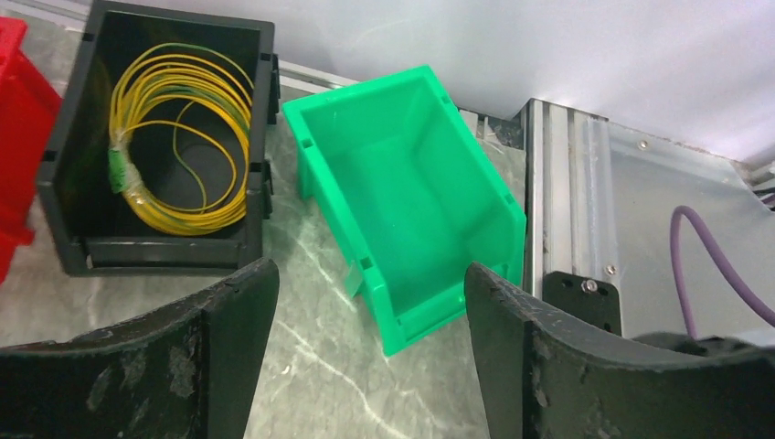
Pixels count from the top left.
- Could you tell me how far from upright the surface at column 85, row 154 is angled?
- about 4°
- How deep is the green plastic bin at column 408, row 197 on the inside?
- about 0.08 metres
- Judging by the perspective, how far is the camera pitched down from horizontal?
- about 65°
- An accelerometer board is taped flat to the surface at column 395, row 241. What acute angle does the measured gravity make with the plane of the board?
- about 89°
